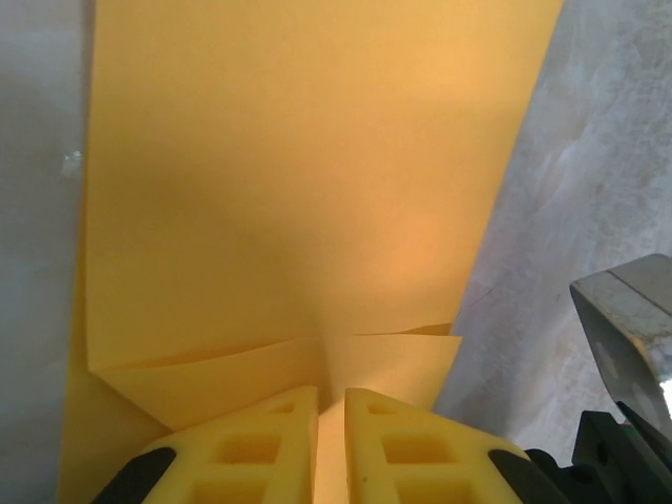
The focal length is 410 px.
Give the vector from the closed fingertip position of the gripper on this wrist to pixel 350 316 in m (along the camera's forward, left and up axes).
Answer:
(0.006, -0.004, 0.020)

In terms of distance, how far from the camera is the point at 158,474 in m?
0.06

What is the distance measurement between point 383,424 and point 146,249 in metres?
0.05

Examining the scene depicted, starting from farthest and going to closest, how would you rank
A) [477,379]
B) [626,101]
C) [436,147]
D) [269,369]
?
[626,101] > [477,379] > [436,147] > [269,369]

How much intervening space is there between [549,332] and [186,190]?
190 mm

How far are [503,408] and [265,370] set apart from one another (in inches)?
5.33

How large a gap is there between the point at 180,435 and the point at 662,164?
0.35m

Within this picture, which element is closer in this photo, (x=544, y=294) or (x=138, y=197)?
(x=138, y=197)

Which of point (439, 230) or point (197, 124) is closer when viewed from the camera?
point (197, 124)

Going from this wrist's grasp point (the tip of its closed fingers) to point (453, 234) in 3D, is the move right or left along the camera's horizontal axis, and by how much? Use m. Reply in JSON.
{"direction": "right", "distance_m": 0.036}

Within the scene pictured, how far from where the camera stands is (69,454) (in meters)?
0.06

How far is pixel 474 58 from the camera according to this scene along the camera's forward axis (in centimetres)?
10.9

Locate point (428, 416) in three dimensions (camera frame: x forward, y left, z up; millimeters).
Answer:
(75, -18, -29)

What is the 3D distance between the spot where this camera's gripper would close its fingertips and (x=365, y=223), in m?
0.04

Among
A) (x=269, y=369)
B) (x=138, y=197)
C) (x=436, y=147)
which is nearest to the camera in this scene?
(x=138, y=197)

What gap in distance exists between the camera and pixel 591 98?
0.17 meters

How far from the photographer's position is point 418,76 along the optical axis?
0.10 metres

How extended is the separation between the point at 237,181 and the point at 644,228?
1.055ft

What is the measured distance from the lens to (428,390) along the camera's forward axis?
0.13 meters

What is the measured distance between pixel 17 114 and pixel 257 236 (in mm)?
40

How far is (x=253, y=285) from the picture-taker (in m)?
0.08

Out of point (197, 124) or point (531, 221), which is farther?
point (531, 221)

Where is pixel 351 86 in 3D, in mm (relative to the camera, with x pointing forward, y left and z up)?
(84, -4, 34)

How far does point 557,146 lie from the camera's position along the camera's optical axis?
158mm

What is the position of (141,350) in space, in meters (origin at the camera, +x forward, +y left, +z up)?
(0.068, 0.031, -0.016)

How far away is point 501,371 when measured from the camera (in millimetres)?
167

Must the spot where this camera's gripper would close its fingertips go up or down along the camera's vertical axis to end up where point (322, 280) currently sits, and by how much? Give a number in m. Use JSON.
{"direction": "up", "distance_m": 0.029}
